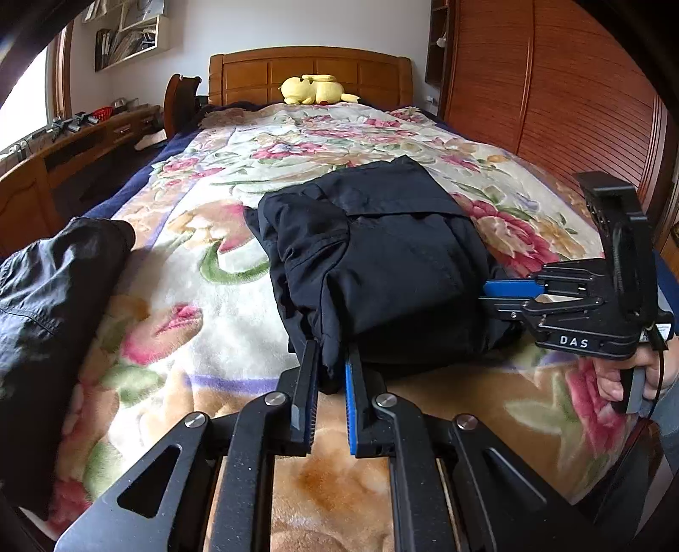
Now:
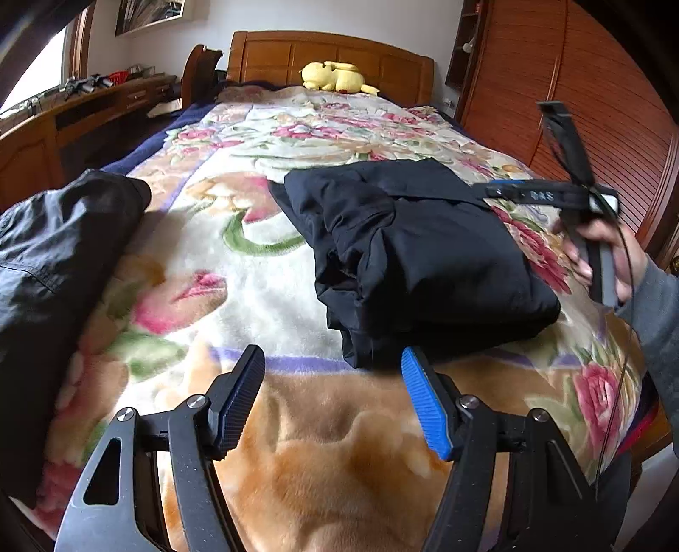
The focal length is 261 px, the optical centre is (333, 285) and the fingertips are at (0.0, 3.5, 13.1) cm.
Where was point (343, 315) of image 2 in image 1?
[295, 341]
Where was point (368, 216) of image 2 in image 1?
[318, 249]
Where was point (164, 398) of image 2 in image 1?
[146, 420]
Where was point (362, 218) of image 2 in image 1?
[312, 252]
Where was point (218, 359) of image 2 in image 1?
[190, 385]
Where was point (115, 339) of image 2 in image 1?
[108, 371]
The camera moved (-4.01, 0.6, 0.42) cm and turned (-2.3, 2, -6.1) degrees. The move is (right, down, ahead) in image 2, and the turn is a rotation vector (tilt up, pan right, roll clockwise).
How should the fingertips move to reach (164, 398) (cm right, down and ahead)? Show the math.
Match in image 1: (146, 420)
Lens distortion: too large to triangulate
Depth by eye ≈ 12.1 cm
Right of the camera ≈ -10.1 cm
Down from the camera ≈ 6.7 cm
Offset = (right, down, depth) - fingertips = (-10.1, 6.7, 12.1) - (0.0, 3.5, 13.1) = (-10.1, 3.2, -1.0) cm
Between the fingers? no
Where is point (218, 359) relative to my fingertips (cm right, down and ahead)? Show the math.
Match in image 1: (190, 385)
Lens distortion: too large to triangulate
Depth by eye ≈ 14.9 cm
Right of the camera ≈ -7.3 cm
Down from the camera ≈ 4.7 cm
Offset = (right, down, depth) - fingertips = (-7.3, 4.7, 14.9) - (0.0, 3.5, 13.1) = (-7.3, 1.2, 1.8) cm
Between the fingers? no
